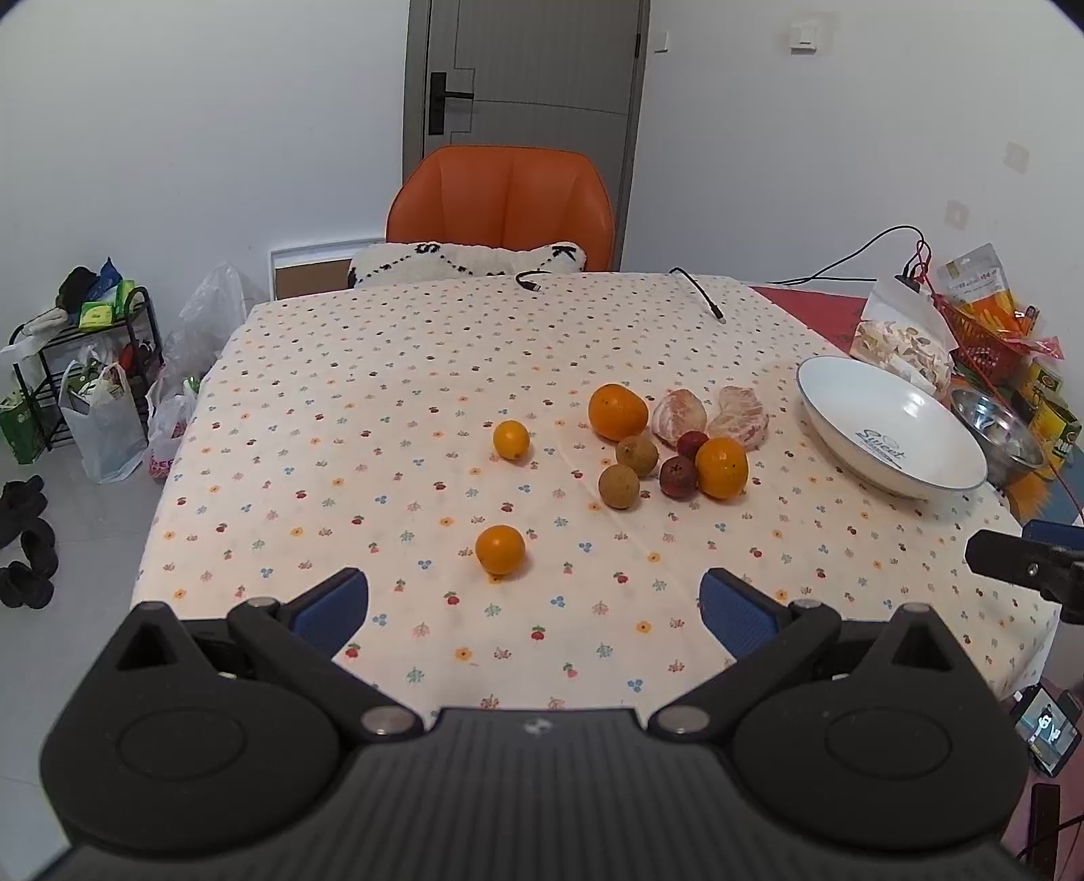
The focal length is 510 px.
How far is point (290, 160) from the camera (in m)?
1.34
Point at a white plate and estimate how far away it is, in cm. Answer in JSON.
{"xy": [889, 432], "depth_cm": 39.9}
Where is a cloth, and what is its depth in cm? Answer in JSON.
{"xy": [337, 438], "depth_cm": 33.8}
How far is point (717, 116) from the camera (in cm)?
123.8
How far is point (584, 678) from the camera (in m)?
0.21
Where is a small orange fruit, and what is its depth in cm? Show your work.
Pixel: (615, 411)
Edge pixels: (591, 397), (642, 431)
Apparent size = √((642 - 591)² + (431 - 397)²) = 61 px
Physical size ≈ 4.3 cm
Distance = focal length × physical size / apparent size = 510 × 4.3 / 61 = 36.0 cm
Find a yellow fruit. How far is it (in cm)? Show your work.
Pixel: (498, 549)
Edge pixels: (482, 567), (517, 531)
Apparent size = √((517 - 482)² + (567 - 531)²) = 50 px
Physical size ≈ 2.6 cm
Distance = focal length × physical size / apparent size = 510 × 2.6 / 50 = 26.5 cm
